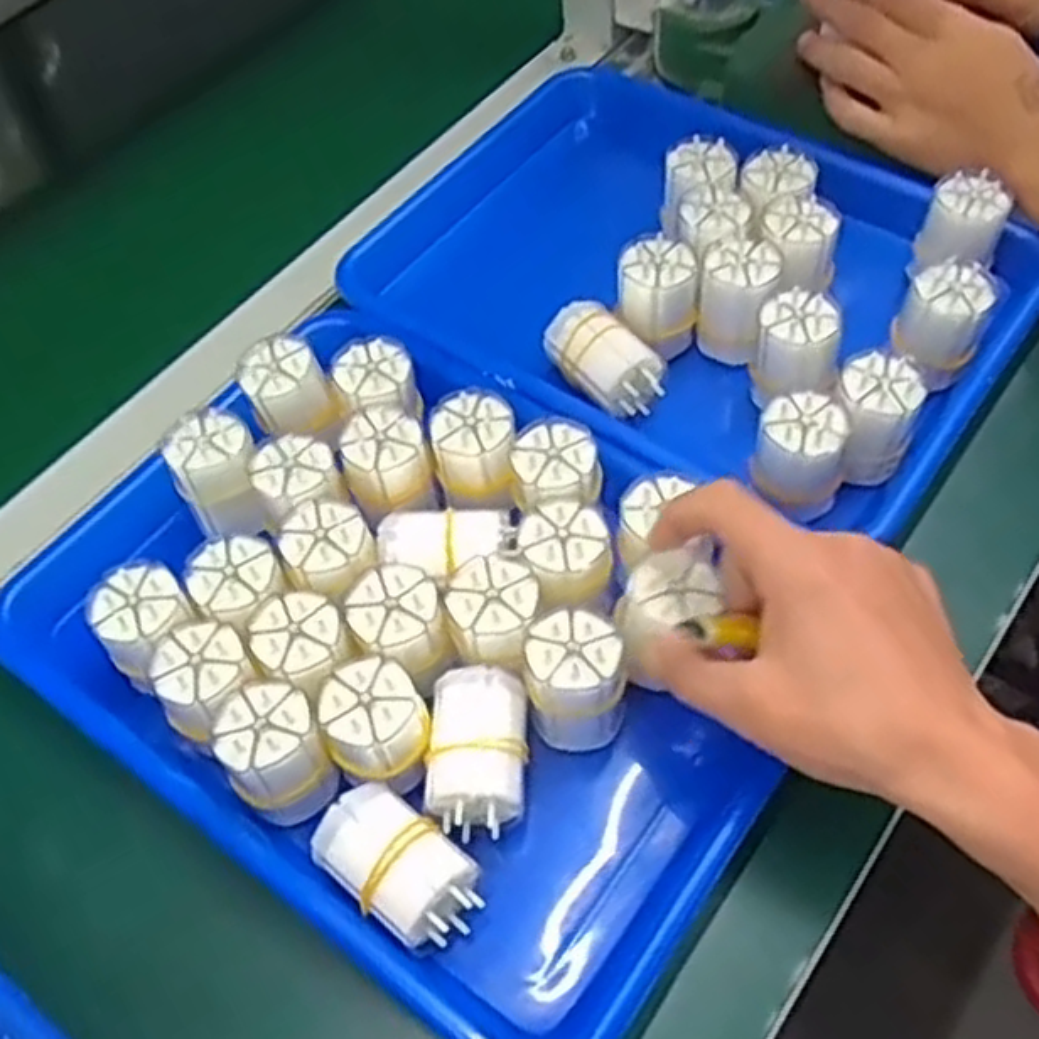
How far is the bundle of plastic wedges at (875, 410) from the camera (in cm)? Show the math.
Edge pixels: (893, 355), (846, 483)
Real size ≈ 6.4 cm
Size in the image = √((893 − 846)² + (483 − 355)²) = 136 px
Focal length ≈ 1070 px
Depth = focal length × real size ÷ size in the image = 1070 × 6.4 ÷ 136 = 50.4 cm
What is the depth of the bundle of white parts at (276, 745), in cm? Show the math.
Edge pixels: (244, 685), (301, 823)
Real size ≈ 6.0 cm
Size in the image = √((301 − 244)² + (823 − 685)²) = 149 px
Depth = focal length × real size ÷ size in the image = 1070 × 6.0 ÷ 149 = 43.1 cm
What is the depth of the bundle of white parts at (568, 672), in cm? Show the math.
Edge pixels: (573, 609), (573, 753)
Real size ≈ 5.9 cm
Size in the image = 753 − 609 = 144 px
Depth = focal length × real size ÷ size in the image = 1070 × 5.9 ÷ 144 = 43.8 cm
